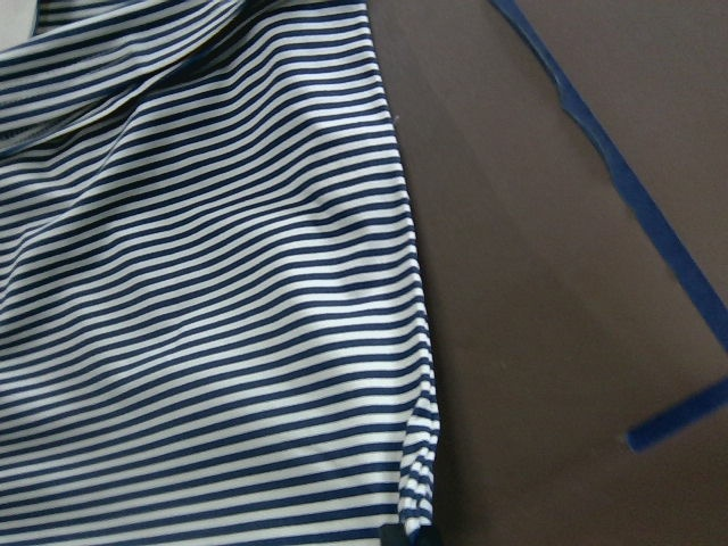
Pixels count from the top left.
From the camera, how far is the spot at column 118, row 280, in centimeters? Somewhere near 28.1 cm.
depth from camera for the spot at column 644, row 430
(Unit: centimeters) I'd estimate 22.8 cm.
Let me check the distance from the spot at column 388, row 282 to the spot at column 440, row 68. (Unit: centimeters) That's roughly 10.4 cm.
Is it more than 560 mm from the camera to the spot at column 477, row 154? no
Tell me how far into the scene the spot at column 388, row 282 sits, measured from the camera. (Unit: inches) It's 9.8 in away.
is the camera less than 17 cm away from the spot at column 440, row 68 no
